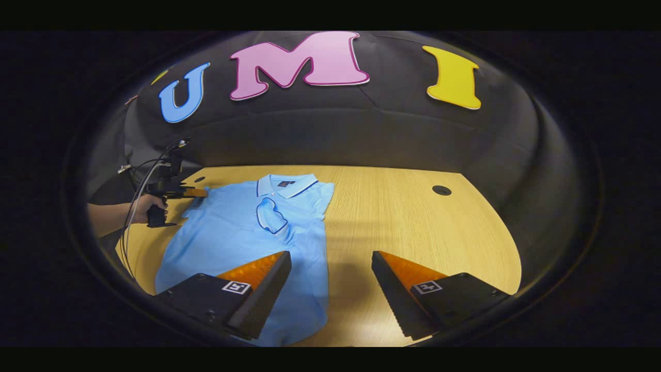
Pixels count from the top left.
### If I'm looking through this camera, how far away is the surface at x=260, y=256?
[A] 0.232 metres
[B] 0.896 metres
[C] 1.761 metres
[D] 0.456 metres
A

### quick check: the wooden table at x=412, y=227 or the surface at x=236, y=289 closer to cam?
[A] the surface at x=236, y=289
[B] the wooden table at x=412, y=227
A

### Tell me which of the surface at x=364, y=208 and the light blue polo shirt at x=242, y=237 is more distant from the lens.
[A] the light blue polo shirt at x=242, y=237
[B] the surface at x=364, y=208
B

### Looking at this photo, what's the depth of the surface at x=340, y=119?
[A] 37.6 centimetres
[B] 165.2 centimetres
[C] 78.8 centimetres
A

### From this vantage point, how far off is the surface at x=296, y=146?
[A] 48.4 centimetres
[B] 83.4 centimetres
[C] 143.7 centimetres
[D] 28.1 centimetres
A

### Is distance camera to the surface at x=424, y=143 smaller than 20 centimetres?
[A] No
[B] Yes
A

